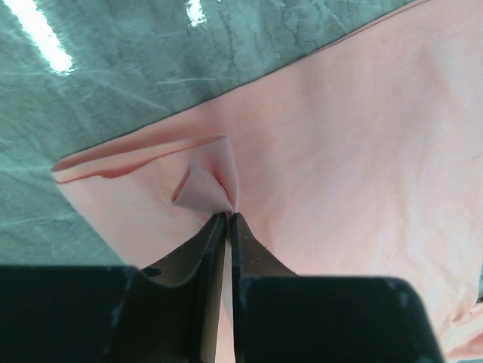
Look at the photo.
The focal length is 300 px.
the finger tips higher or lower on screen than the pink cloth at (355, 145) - Lower
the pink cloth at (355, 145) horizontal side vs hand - Right
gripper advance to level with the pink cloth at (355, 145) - 7.1 cm
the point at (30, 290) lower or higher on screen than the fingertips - Lower
